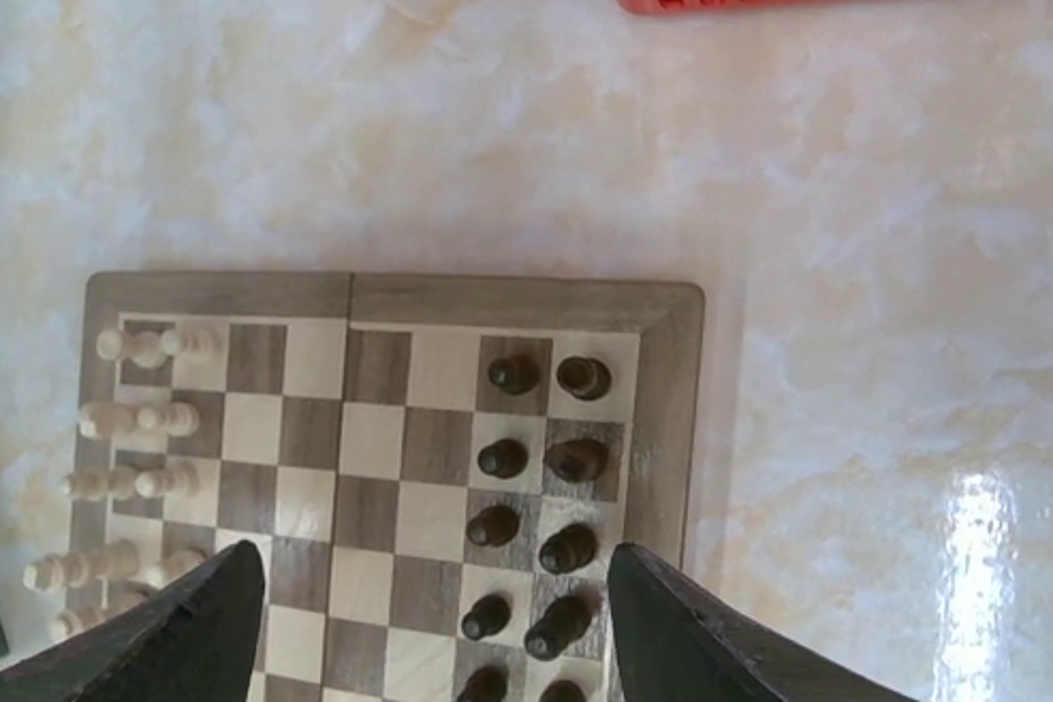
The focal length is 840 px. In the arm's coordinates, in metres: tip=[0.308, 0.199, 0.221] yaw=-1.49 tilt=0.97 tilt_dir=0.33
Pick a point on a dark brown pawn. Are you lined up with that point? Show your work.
Dark brown pawn: pixel (569, 549)
Where the gripper would land if lowered vertically: (605, 528)
Offset right in the image ≈ -0.009 m
Offset up in the image ≈ -0.006 m
Image right, in the arm's axes = (cos(yaw), sin(yaw)) = (cos(-1.49), sin(-1.49)) = (0.081, -0.997)
Image up, in the arm's axes = (-sin(yaw), cos(yaw)) = (0.997, 0.081)
Move = offset right · image right + offset up · image up = -0.009 · (0.081, -0.997) + (-0.006) · (0.997, 0.081) = (-0.007, 0.008) m
Goal = tip + move = (0.308, 0.199) + (-0.007, 0.008) = (0.301, 0.207) m
Length of the move = √((-0.007)² + 0.008²) = 0.011 m
Lined up (within 0.02 m)? 0.011 < 0.02, so yes
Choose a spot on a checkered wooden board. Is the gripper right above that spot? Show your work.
Checkered wooden board: pixel (344, 421)
Where the gripper would land if lowered vertically: (605, 528)
Offset right in the image ≈ -0.110 m
Offset up in the image ≈ 0.044 m
Image right, in the arm's axes = (cos(yaw), sin(yaw)) = (cos(-1.49), sin(-1.49)) = (0.081, -0.997)
Image up, in the arm's axes = (-sin(yaw), cos(yaw)) = (0.997, 0.081)
Move = offset right · image right + offset up · image up = -0.110 · (0.081, -0.997) + 0.044 · (0.997, 0.081) = (0.035, 0.113) m
Goal = tip + move = (0.308, 0.199) + (0.035, 0.113) = (0.343, 0.312) m
Length of the move = √(0.035² + 0.113²) = 0.118 m
Lined up (within 0.02 m)? 0.118 ≥ 0.02, so no
